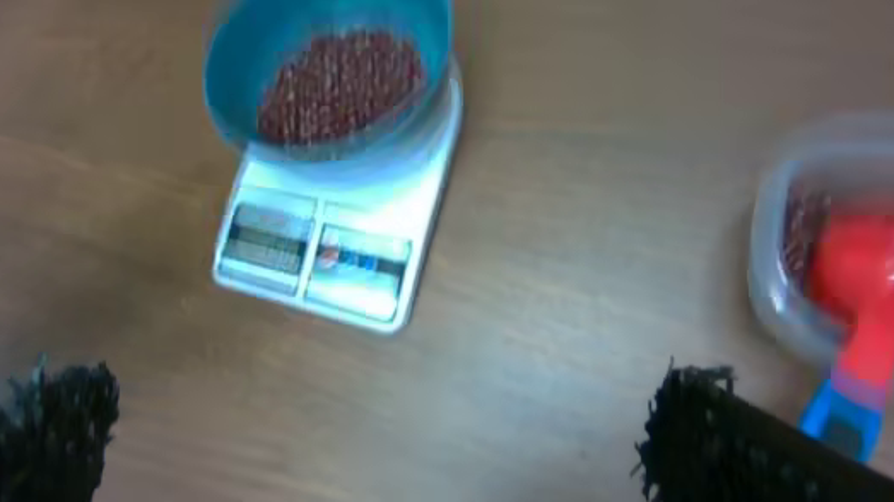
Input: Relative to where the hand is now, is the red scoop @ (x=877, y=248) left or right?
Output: Right
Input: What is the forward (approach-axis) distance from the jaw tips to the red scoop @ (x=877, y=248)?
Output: Approximately 16.8 cm
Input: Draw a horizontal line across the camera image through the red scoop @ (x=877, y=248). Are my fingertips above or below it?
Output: Below
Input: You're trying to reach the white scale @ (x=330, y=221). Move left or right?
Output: Left
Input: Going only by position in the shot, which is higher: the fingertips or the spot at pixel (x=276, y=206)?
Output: The spot at pixel (x=276, y=206)
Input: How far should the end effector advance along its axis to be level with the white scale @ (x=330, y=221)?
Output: Approximately 28.0 cm
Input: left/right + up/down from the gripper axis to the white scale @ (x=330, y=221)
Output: 4.3 cm to the left, 11.2 cm down
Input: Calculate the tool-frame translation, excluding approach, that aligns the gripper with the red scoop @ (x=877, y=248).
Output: 24.3 cm to the right, 6.8 cm down
